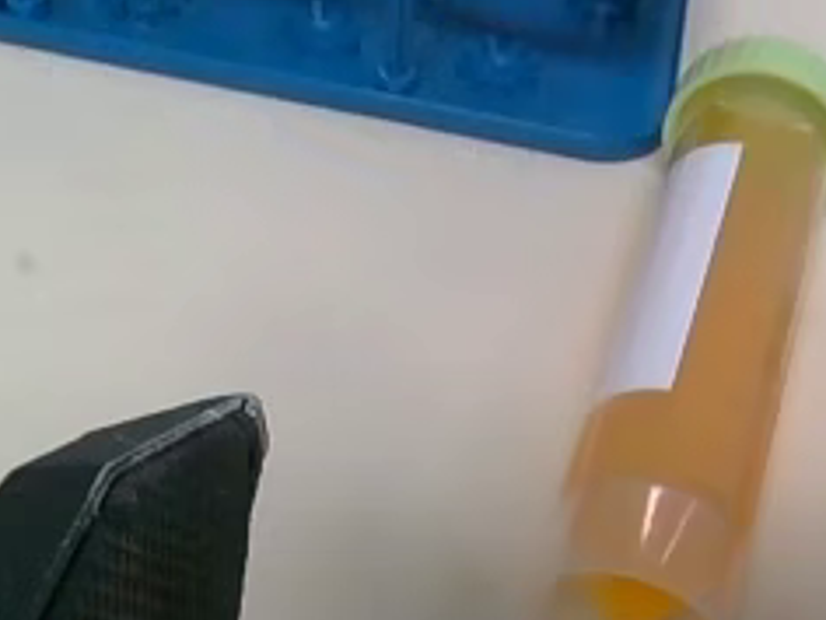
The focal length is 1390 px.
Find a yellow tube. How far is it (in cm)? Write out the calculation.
Position in the image: (691, 369)
Edges: (622, 317), (788, 359)
Size in the image = sqrt((788 - 622)^2 + (359 - 317)^2) = 171 px
Physical size ≈ 2.5 cm
Depth = focal length * physical size / size in the image = 1390 * 2.5 / 171 = 20.3 cm
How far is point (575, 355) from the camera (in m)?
0.224
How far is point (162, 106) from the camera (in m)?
0.246
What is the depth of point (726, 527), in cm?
18.3
